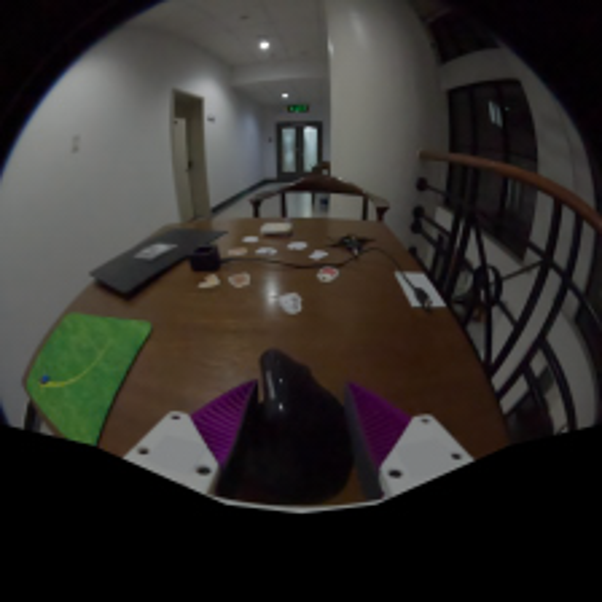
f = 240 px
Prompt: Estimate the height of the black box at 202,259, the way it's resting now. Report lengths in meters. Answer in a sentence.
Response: It stands 0.035 m high.

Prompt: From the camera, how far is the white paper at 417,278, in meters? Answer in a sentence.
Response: It's 0.373 m away.

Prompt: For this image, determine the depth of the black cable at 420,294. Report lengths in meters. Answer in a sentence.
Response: It's about 0.314 m away.

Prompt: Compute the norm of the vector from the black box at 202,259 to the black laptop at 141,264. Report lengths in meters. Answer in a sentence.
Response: It comes to 0.160 m.

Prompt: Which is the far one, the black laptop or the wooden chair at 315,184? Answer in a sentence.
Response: That's the wooden chair.

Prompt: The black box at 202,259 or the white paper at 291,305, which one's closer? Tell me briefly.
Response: Looks like the white paper.

